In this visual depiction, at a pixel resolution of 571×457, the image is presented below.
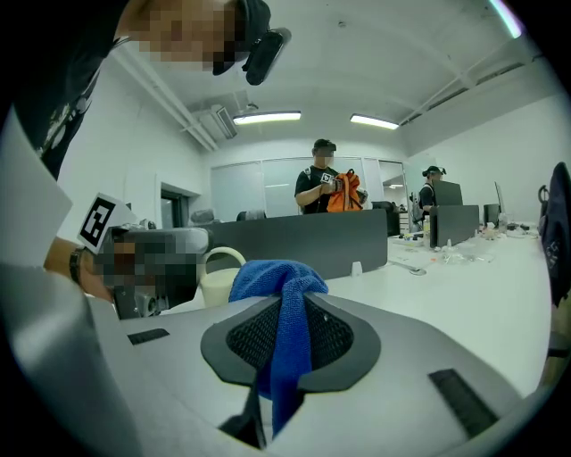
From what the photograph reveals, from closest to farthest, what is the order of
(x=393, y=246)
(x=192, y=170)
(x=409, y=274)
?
(x=409, y=274)
(x=393, y=246)
(x=192, y=170)

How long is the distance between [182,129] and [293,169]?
2152 mm

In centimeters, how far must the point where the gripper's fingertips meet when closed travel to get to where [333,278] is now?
43.3

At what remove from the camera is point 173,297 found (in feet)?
0.40

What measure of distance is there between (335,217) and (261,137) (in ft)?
9.53

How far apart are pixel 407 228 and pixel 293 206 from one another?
2.98 m

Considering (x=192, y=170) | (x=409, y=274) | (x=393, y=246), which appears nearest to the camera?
(x=409, y=274)

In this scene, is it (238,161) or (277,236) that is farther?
(238,161)

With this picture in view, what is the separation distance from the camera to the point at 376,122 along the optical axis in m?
1.92

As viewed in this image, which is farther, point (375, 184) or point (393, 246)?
point (375, 184)

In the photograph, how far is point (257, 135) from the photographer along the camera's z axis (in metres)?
2.52

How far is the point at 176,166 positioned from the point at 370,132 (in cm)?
419.3

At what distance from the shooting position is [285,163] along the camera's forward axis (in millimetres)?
2612

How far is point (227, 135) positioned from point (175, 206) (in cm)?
179.1

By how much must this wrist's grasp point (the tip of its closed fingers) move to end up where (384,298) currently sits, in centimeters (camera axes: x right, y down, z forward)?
(26.3, 14.5, 20.1)

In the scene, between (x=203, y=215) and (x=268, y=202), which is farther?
(x=268, y=202)

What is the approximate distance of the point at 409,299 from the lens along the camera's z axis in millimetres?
267

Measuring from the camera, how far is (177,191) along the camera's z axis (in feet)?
6.45

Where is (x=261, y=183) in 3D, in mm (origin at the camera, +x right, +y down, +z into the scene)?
(-613, -897, 2621)

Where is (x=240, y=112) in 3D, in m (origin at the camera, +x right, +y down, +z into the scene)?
(-0.961, -2.150, 1.961)

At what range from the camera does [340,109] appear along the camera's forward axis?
7.958 ft

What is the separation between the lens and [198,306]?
1.034 feet

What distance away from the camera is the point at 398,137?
2.67m

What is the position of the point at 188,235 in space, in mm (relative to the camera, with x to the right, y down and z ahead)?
(-99, 7, 110)

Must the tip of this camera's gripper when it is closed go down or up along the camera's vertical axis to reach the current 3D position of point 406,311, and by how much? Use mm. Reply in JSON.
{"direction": "down", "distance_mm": 146}

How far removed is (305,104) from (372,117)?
56.29 inches

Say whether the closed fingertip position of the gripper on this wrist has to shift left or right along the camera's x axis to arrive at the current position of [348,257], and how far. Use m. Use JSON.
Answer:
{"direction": "right", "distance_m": 0.216}
